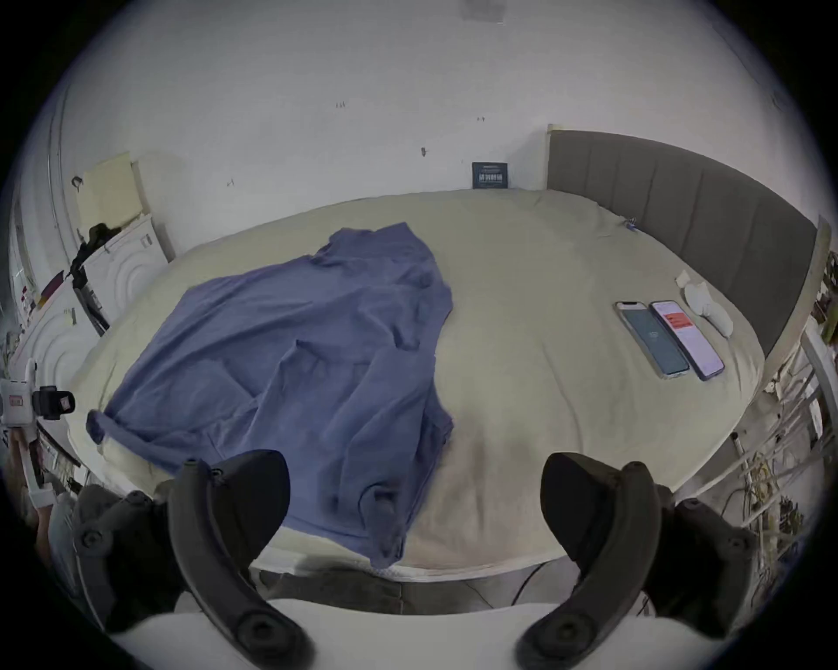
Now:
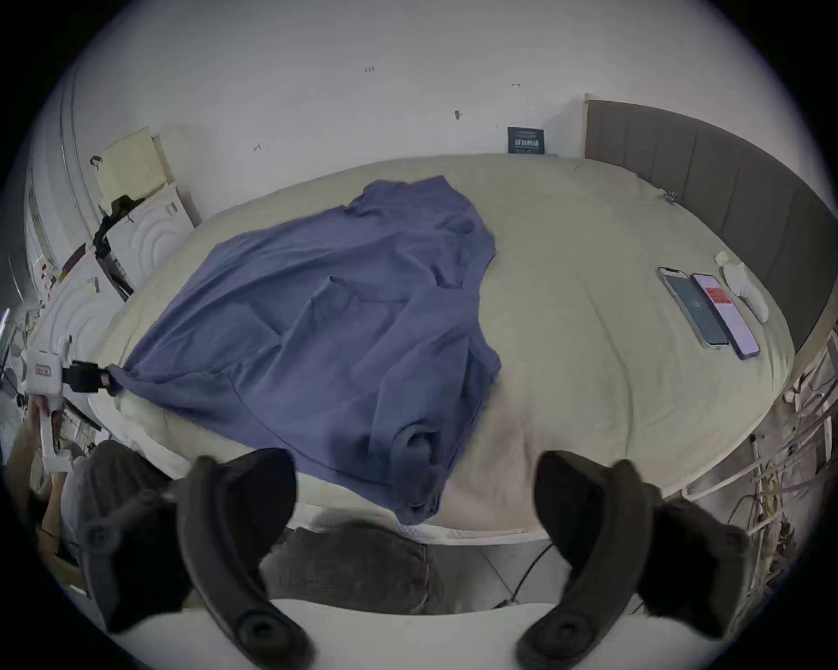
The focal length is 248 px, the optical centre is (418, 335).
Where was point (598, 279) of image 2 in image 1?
[554, 323]
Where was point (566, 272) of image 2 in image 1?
[521, 318]
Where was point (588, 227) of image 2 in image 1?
[546, 267]
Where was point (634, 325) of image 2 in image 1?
[590, 366]
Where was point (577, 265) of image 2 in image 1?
[533, 310]
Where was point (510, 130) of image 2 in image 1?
[474, 165]
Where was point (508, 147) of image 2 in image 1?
[472, 182]
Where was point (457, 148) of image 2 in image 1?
[423, 186]
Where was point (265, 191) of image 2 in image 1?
[237, 229]
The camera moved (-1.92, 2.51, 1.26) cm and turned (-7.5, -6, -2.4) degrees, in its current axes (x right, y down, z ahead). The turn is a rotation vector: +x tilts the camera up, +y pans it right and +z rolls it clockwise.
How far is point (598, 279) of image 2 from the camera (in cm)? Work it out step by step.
Same point in image 1: (554, 323)
Lens distortion: too large to triangulate
Depth by eye ≈ 25.4 cm
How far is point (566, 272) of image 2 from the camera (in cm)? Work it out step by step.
Same point in image 1: (521, 318)
Lens distortion: too large to triangulate
Depth by eye ≈ 26.9 cm
